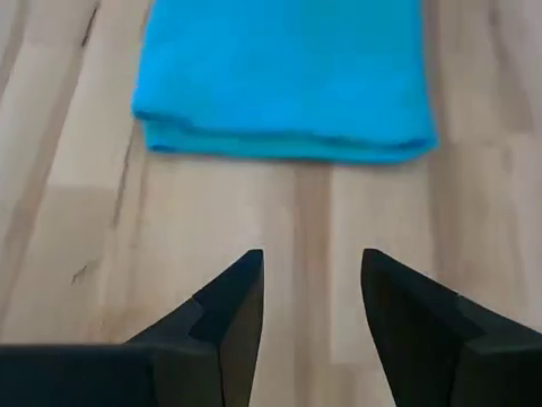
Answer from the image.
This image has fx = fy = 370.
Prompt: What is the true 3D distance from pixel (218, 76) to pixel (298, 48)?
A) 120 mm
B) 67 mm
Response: B) 67 mm

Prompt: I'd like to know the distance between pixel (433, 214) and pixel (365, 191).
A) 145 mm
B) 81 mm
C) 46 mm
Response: C) 46 mm

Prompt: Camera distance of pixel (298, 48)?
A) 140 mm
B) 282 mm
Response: B) 282 mm

